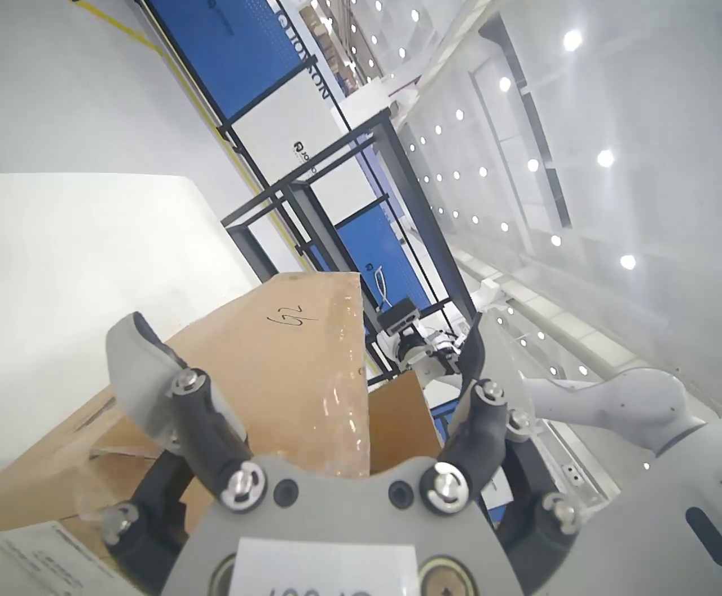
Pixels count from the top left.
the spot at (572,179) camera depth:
4.14 metres
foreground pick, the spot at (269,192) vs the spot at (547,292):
the spot at (269,192)
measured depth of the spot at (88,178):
0.35 metres
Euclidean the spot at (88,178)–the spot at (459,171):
6.23 metres
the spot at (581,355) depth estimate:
4.60 metres
